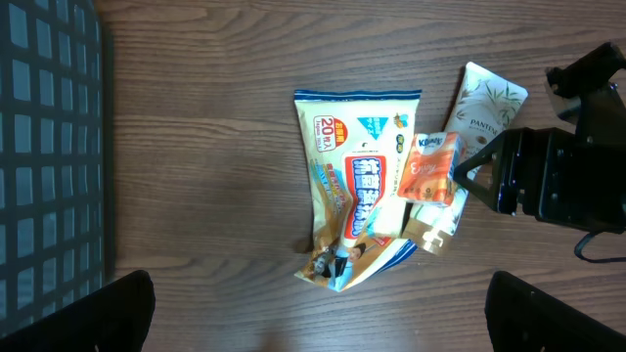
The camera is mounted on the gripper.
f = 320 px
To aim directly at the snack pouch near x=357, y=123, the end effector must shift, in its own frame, down.
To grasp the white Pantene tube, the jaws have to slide right.
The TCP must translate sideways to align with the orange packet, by 0.115 meters right.
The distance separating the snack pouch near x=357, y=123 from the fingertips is 0.253 meters.
